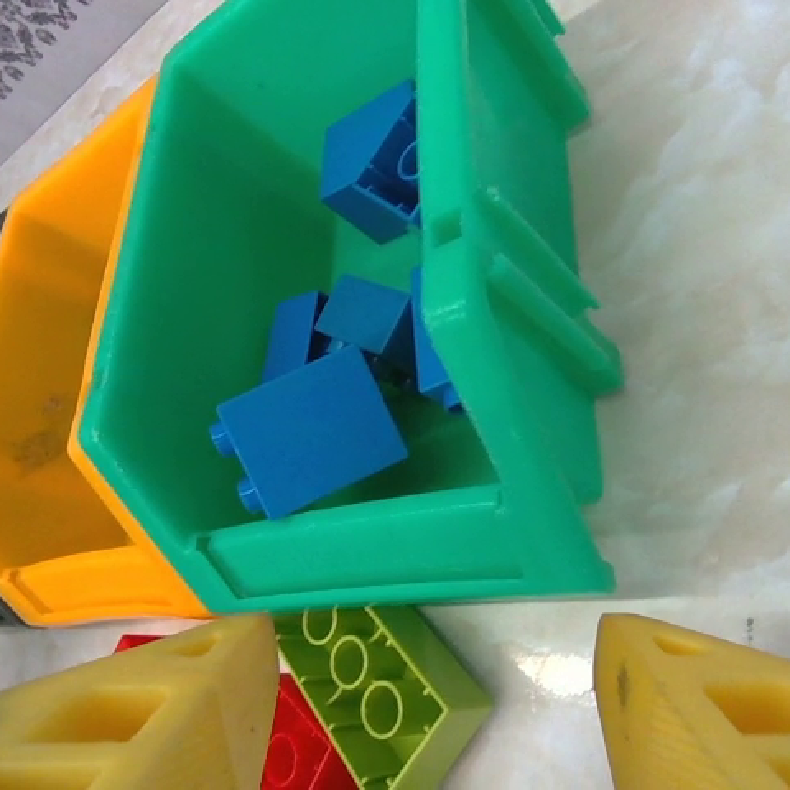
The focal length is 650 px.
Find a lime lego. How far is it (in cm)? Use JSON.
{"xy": [384, 692], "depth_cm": 16.2}
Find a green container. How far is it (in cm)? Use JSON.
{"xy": [400, 560], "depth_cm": 14.7}
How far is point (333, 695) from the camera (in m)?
0.171
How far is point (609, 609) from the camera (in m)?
0.153
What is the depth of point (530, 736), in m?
0.155
